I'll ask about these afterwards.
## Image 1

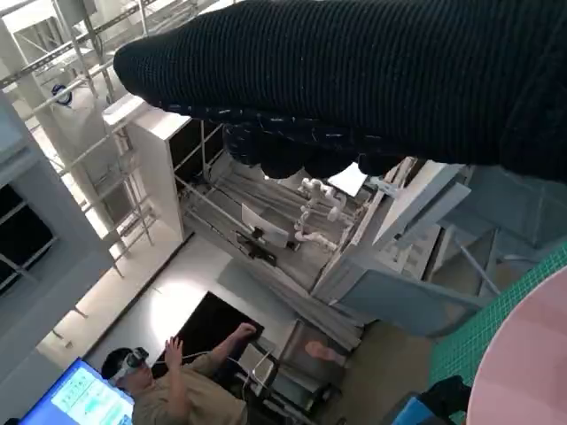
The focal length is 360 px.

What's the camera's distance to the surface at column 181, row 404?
Its depth is about 134.1 cm.

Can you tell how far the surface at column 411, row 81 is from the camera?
Roughly 6.4 cm.

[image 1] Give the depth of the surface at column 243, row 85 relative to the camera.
It's 7.6 cm away.

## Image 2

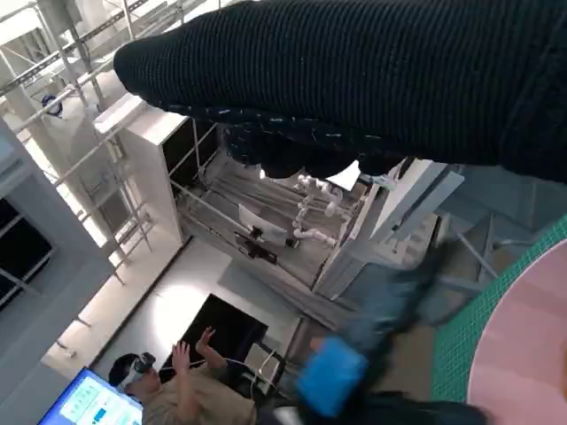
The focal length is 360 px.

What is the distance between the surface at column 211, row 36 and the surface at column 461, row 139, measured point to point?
It's about 5.2 cm.

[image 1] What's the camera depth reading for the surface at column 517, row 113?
The surface at column 517, row 113 sits about 5.7 cm away.

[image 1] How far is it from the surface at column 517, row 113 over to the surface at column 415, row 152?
Close to 1.8 cm.

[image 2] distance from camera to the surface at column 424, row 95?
6.1 cm from the camera.

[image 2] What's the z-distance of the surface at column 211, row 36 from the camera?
Around 7.2 cm.

